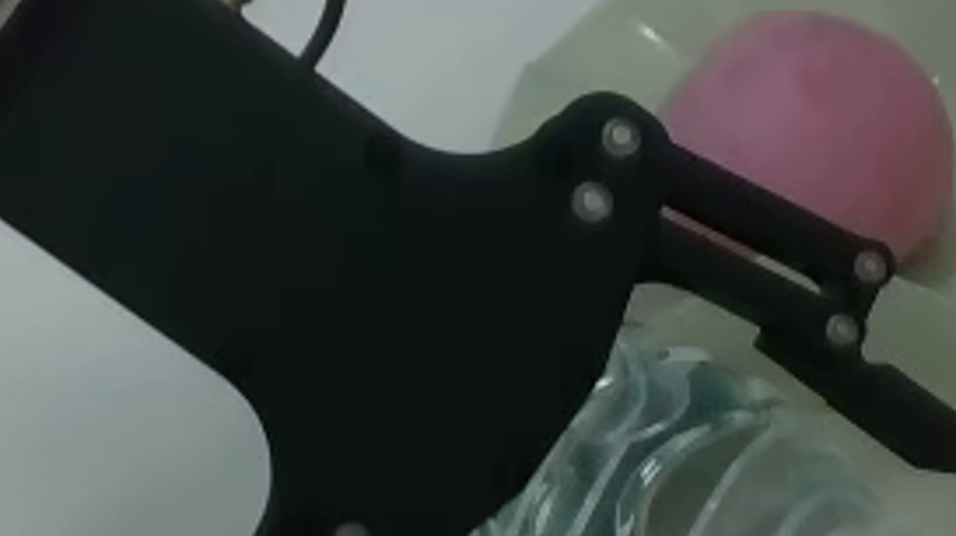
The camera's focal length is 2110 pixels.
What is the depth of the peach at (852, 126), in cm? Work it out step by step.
Real span ~ 5.6 cm
Endpoints: (708, 52), (951, 178)
Span in pixels = sqrt((951 - 708)**2 + (178 - 52)**2) = 274 px
Distance from the camera = focal length * real span / span in pixels = 2110 * 5.6 / 274 = 43.1 cm
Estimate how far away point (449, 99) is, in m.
0.646
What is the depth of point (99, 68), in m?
0.279
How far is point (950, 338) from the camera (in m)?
0.380
